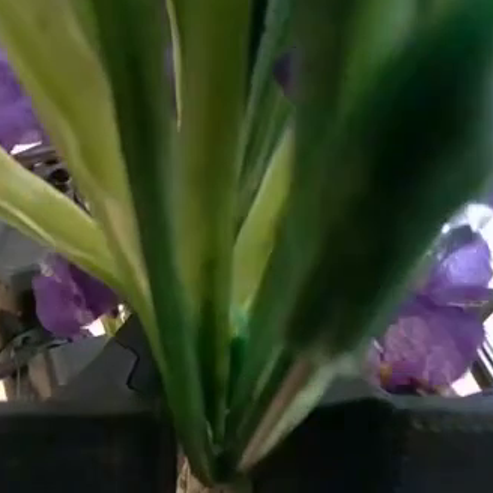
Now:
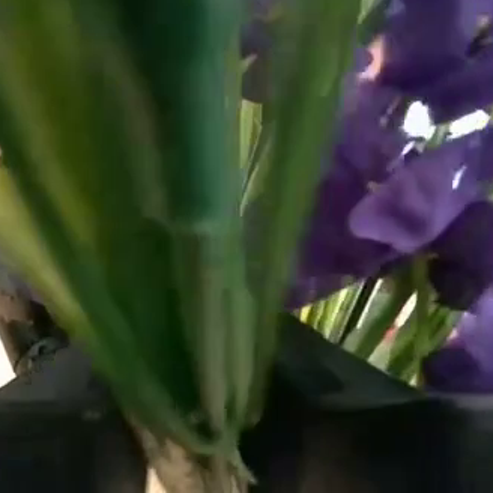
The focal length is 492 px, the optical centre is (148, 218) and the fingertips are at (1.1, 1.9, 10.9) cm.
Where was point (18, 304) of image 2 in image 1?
[11, 294]
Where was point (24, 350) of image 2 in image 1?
[9, 339]
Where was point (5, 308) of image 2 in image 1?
out of view
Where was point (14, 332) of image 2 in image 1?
[1, 321]
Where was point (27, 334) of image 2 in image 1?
[14, 324]
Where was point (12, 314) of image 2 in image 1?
[4, 304]
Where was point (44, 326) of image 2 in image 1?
[29, 318]
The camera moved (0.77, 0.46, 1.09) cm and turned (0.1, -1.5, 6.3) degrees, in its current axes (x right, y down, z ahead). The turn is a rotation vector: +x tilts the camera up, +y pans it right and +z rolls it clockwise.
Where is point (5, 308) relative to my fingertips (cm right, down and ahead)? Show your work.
Match in image 1: out of view, so can't triangulate
Depth ≈ 26.7 cm
Right of the camera = (x - centre x) × depth / focal length = (5 - 148) × 26.7 / 492 = -7.8 cm
Down from the camera = (y - centre y) × depth / focal length = (308 - 218) × 26.7 / 492 = 4.9 cm
From the fingertips = (right, down, depth) - fingertips = (-7.8, 4.9, 26.7) - (1.1, 1.9, 10.9) = (-8.9, 3.0, 15.8) cm
Between the fingers? no
